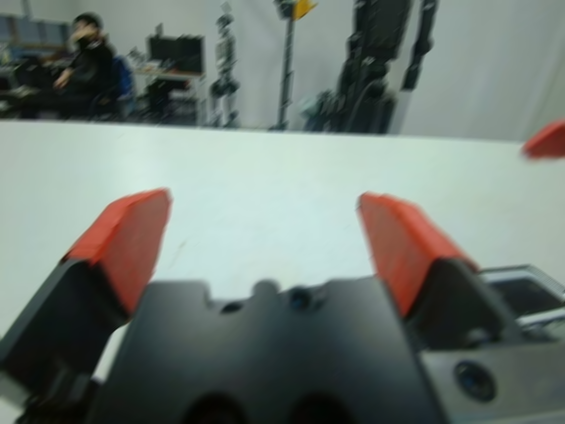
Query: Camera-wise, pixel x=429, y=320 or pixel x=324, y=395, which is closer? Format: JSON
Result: {"estimate": "pixel x=324, y=395"}
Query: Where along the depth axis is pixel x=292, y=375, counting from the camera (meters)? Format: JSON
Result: {"estimate_m": 0.044}
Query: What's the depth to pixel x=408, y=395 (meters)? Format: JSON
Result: {"estimate_m": 0.041}
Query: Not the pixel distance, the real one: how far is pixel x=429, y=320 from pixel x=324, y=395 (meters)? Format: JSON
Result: {"estimate_m": 0.054}
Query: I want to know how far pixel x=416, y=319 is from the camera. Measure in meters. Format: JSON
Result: {"estimate_m": 0.084}
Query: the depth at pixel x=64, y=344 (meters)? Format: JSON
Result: {"estimate_m": 0.065}
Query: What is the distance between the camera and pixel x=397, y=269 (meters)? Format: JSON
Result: {"estimate_m": 0.092}
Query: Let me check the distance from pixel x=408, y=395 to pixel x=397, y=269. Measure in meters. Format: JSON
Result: {"estimate_m": 0.057}
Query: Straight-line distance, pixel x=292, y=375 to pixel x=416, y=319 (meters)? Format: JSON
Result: {"estimate_m": 0.059}
